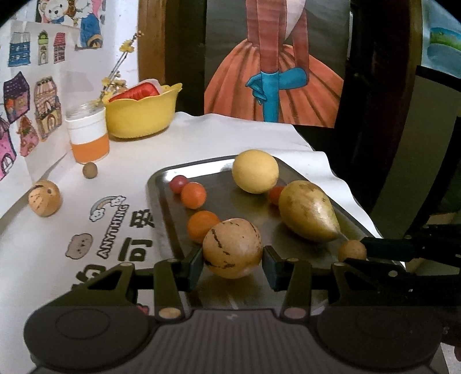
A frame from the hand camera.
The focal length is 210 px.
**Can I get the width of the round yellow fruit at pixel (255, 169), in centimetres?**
5.7 centimetres

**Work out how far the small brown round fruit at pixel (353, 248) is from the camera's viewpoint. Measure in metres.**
0.153 metres

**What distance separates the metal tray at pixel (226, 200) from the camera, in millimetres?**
263 millimetres

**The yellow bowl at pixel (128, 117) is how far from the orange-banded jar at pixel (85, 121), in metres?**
0.095 metres

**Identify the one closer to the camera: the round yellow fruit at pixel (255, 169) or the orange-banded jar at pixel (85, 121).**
the round yellow fruit

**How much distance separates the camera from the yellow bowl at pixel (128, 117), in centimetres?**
36.5 centimetres

